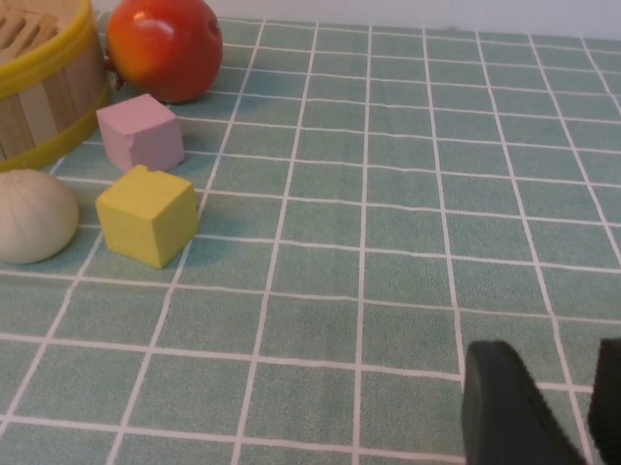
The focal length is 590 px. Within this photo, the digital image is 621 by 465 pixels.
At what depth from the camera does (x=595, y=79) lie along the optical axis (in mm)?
481

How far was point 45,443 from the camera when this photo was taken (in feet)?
0.777

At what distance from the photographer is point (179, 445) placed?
0.238m

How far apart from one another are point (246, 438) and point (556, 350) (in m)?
0.152

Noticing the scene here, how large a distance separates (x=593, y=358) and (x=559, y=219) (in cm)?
10.2

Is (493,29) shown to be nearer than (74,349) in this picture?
No

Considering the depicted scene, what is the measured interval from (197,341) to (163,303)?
3.0cm

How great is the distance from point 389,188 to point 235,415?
17.9 cm

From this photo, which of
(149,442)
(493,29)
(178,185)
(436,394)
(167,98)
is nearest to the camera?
(149,442)

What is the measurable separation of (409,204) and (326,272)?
0.258 feet

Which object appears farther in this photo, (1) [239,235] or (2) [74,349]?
(1) [239,235]

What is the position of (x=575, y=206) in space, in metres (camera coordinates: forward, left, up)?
(0.361, -0.163, 0.016)

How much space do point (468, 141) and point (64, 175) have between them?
0.875 feet

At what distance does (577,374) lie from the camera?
0.883 feet

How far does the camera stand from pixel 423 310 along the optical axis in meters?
0.295

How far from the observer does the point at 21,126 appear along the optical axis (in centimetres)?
34.7

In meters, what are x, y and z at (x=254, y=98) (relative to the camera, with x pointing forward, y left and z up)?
(0.441, 0.042, 0.100)

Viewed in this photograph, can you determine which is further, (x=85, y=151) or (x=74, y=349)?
(x=85, y=151)

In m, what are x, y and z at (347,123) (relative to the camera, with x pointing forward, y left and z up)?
(0.422, -0.027, 0.079)

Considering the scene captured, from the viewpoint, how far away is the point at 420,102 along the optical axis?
44.6cm

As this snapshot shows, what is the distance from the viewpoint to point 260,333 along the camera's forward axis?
281 millimetres

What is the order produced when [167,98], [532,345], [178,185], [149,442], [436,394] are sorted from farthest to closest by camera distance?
1. [167,98]
2. [178,185]
3. [532,345]
4. [436,394]
5. [149,442]

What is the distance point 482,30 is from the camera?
536 millimetres
